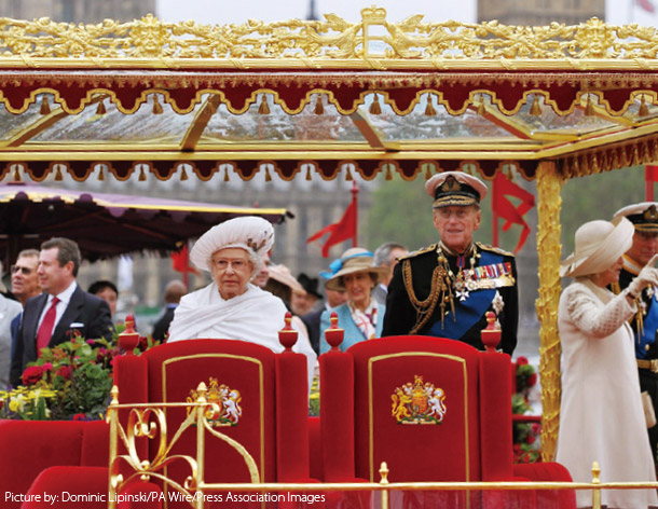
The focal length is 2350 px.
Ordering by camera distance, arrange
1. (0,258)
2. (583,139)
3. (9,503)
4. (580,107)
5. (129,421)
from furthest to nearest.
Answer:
(0,258), (583,139), (580,107), (9,503), (129,421)

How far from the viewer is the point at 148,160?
17.0 metres

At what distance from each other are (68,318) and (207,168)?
5.53ft

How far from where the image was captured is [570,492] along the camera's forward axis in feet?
32.6

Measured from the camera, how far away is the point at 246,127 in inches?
646

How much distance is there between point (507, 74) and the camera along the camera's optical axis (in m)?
11.9

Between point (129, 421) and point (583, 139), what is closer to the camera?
point (129, 421)

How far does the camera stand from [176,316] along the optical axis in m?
11.9

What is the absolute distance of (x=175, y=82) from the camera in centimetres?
1174

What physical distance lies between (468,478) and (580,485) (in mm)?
1449

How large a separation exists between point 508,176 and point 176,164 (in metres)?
2.88

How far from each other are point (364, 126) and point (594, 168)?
1.63m

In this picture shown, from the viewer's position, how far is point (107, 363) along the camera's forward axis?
13.5m

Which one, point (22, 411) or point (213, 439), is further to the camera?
point (22, 411)

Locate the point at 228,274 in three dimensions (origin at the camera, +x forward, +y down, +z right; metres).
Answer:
(11.97, 0.10, -0.51)

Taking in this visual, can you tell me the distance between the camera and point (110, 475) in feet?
29.8

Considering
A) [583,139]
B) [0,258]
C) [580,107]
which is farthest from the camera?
[0,258]

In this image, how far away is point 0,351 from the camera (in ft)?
59.4

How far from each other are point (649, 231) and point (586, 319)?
162cm

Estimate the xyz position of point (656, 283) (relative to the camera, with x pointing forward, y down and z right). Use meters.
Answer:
(12.66, 0.15, 1.76)

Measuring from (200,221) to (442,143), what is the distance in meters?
7.19

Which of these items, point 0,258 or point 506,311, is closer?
point 506,311

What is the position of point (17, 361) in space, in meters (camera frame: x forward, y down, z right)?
(16.62, 0.76, -2.20)
